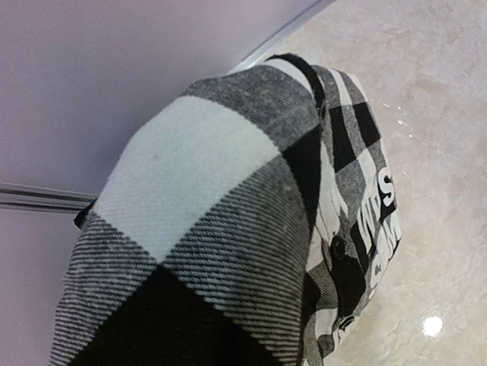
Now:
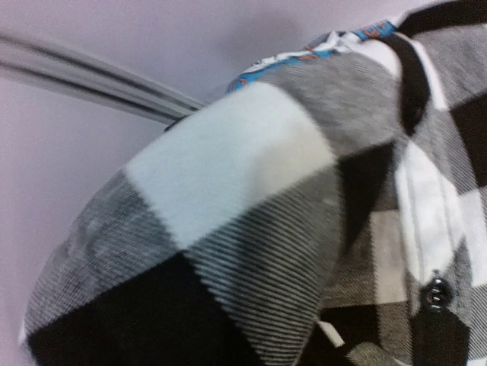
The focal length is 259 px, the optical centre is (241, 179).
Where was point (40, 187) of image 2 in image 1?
[24, 259]
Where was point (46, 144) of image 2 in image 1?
[22, 238]
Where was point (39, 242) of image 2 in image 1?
[28, 284]
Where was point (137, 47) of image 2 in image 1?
[54, 178]
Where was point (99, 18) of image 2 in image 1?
[31, 170]
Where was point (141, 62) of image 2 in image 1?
[59, 185]
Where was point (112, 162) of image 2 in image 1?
[57, 242]
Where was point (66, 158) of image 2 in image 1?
[33, 243]
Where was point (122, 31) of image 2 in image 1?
[44, 173]
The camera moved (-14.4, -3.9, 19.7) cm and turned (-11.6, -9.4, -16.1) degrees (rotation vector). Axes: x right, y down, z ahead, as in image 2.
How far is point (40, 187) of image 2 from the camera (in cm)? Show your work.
In image 1: (24, 259)
Lens distortion: too large to triangulate
Depth ~ 16.0 cm
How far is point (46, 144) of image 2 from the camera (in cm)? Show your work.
In image 1: (22, 238)
Lens distortion: too large to triangulate
Depth ~ 17.2 cm
